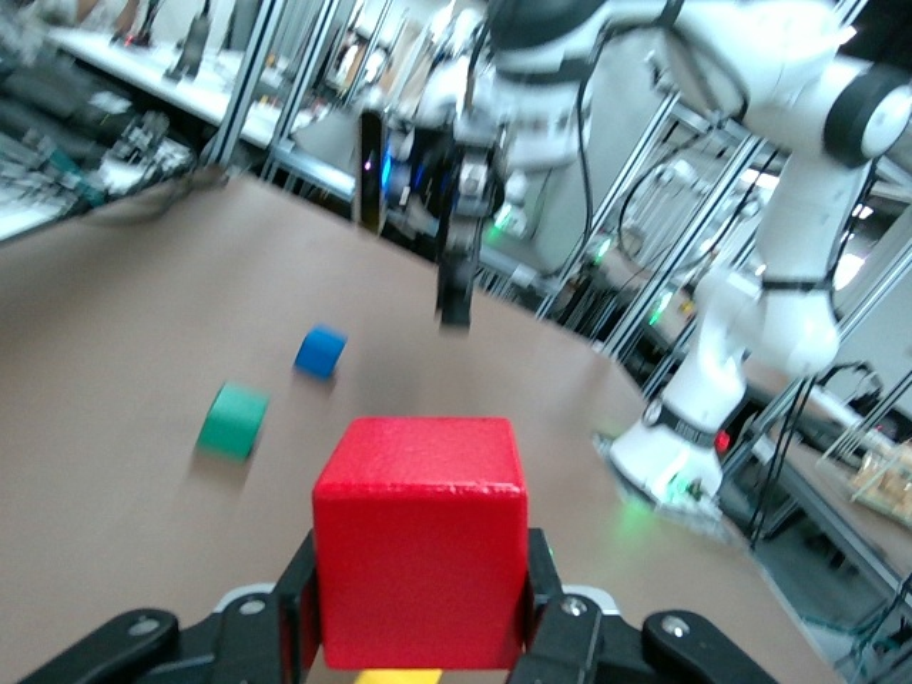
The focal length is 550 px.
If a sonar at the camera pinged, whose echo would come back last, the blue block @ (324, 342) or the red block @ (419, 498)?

the blue block

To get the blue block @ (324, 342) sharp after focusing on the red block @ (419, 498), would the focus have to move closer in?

no

